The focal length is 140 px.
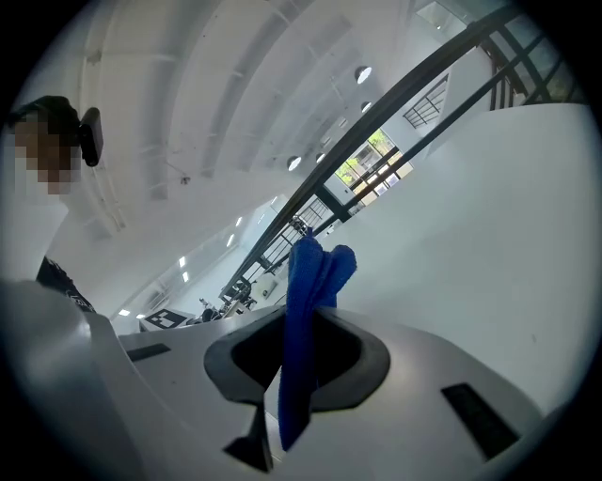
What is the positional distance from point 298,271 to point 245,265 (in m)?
1.491

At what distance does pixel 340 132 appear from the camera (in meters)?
5.399

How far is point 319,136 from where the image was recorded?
18.171 ft

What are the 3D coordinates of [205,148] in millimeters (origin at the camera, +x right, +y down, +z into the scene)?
(-2401, -2271, 2834)

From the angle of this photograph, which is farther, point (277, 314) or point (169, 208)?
point (169, 208)

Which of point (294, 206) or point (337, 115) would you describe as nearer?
point (294, 206)

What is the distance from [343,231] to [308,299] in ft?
1.597

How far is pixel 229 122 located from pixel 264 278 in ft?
13.322

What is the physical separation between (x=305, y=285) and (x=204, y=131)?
411.9 centimetres

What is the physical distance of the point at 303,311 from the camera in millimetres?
96

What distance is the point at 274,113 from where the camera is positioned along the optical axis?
3.404 metres

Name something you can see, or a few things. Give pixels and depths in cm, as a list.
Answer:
- cloth (307, 310): 9.7 cm

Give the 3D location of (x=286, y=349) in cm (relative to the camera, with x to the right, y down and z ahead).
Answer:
(-1.0, 8.0, 8.7)

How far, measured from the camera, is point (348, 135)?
1.721 feet

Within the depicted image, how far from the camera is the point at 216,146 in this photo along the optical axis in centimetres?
303.8

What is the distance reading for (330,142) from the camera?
18.774 ft

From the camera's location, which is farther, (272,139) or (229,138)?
(272,139)

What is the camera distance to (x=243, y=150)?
3839mm
